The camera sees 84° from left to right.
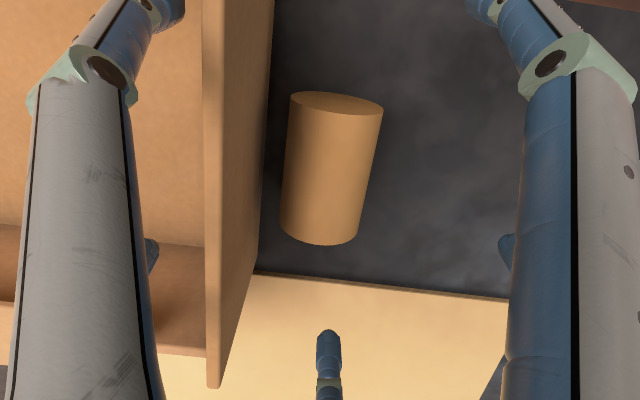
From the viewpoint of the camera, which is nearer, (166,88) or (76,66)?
(76,66)

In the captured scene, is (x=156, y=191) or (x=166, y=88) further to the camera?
(x=156, y=191)

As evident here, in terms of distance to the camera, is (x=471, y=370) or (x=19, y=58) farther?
(x=471, y=370)

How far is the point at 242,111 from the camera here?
16.7 centimetres

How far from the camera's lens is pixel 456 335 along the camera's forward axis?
35.1 centimetres

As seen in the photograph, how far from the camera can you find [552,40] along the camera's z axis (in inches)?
2.76

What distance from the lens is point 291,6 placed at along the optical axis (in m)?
0.229

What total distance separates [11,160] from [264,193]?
0.631 ft

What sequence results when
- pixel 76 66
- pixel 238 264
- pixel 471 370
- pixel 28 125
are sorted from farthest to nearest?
pixel 471 370
pixel 28 125
pixel 238 264
pixel 76 66

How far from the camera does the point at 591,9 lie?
22.8 cm

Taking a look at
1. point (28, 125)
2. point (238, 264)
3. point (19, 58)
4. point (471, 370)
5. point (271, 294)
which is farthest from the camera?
point (471, 370)

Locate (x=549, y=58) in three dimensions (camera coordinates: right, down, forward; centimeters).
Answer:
(4.3, -2.6, 6.6)

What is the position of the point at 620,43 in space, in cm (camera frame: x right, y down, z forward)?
(20.0, -10.4, 23.7)

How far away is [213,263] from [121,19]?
0.346ft

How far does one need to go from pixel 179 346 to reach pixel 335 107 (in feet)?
0.568

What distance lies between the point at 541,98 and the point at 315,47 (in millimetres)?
202

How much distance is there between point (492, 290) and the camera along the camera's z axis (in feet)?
1.099

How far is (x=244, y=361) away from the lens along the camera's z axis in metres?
0.372

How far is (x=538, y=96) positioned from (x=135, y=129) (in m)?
0.264

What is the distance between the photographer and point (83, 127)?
56mm

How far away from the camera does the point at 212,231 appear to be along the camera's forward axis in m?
0.155

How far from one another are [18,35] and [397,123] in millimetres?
260

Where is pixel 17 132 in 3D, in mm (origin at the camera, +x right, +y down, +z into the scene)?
(-222, -50, 262)
